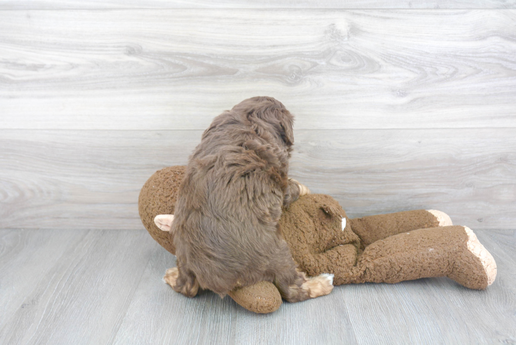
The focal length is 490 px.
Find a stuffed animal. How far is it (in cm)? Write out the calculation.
Position in the image: (343, 242)
Edge pixels: (140, 216), (493, 263)
Apparent size = sqrt((493 - 140)^2 + (263 - 216)^2) = 356 px
Real size ≈ 56.1 cm
Distance from the camera = focal length * real size / apparent size = 490 * 56.1 / 356 = 77.2 cm
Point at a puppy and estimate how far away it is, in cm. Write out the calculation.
Position in the image: (239, 207)
Edge pixels: (231, 289), (249, 98)
Apparent size = sqrt((249 - 231)^2 + (289 - 98)^2) = 192 px
Real size ≈ 27.2 cm
Distance from the camera = focal length * real size / apparent size = 490 * 27.2 / 192 = 69.4 cm
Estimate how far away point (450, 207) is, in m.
0.958
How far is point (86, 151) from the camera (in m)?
0.944
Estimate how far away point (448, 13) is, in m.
0.862
